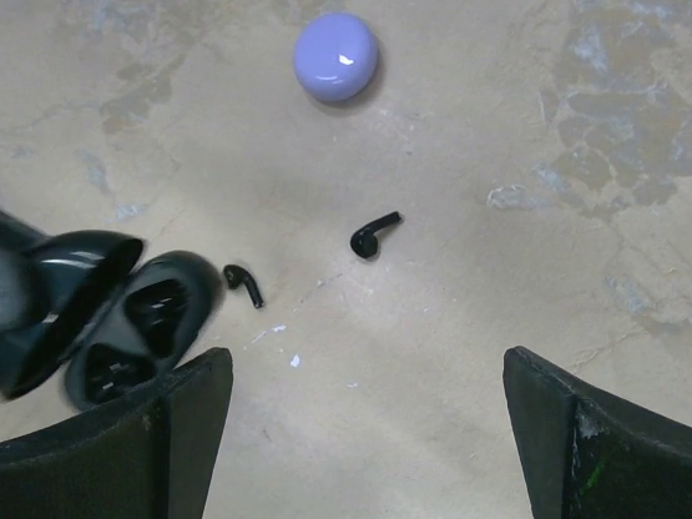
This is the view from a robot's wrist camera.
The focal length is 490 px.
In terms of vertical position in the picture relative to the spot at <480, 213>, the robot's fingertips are further down.
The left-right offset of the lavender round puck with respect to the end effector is 1.8 cm to the left.
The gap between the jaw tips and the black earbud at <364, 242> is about 13.2 cm.
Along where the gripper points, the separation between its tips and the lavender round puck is 19.9 cm.
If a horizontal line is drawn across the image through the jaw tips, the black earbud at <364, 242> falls above it.
